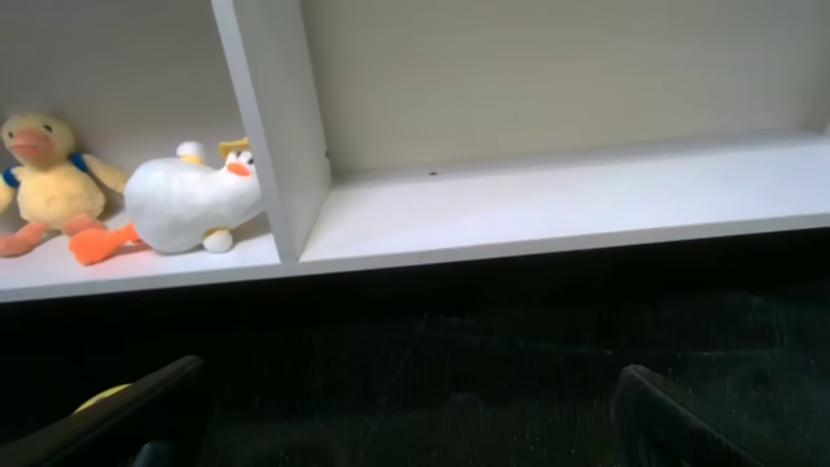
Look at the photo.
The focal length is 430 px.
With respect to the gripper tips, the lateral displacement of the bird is 168 mm to the left.
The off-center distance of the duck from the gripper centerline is 333 mm to the left.
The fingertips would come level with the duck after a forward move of 277 mm.
